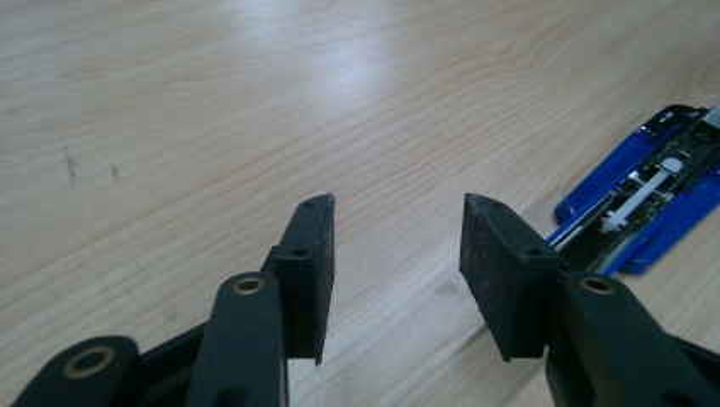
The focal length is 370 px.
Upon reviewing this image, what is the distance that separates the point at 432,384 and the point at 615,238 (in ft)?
0.317

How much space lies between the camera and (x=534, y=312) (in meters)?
0.075

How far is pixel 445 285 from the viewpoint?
173 millimetres

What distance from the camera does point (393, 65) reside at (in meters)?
0.280

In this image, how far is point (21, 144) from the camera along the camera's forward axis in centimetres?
22.1

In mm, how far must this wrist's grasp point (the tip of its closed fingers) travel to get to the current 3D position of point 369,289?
66

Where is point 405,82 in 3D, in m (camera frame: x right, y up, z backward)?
(0.032, 0.088, -0.267)

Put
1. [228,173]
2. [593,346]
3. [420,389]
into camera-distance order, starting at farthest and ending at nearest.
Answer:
[228,173]
[420,389]
[593,346]

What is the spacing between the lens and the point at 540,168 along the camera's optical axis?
0.718ft

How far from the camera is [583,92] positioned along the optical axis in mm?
265

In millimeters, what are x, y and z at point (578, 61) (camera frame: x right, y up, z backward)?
(171, 112, -287)

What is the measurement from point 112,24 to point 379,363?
344 millimetres

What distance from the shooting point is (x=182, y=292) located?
0.552ft

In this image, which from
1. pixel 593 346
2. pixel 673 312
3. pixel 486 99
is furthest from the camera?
pixel 486 99

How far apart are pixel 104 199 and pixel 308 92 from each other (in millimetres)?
141

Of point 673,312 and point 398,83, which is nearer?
point 673,312

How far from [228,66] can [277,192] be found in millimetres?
130

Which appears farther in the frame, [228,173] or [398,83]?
[398,83]

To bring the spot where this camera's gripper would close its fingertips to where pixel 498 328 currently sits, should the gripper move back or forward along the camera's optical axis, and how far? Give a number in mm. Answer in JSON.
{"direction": "back", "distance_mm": 30}

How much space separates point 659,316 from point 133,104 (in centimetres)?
32.2

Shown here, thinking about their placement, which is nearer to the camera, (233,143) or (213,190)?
(213,190)

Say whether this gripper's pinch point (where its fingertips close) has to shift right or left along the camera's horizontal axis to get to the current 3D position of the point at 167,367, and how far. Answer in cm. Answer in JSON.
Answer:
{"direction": "left", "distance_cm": 4.4}

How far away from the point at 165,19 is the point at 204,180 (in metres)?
0.197

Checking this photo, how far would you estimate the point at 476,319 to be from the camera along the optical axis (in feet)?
0.536

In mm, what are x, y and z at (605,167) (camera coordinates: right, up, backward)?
(137, 21, -205)

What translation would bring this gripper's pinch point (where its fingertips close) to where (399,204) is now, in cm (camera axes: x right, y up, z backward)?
(1.2, 0.7, -8.8)

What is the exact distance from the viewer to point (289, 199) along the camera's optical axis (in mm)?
202
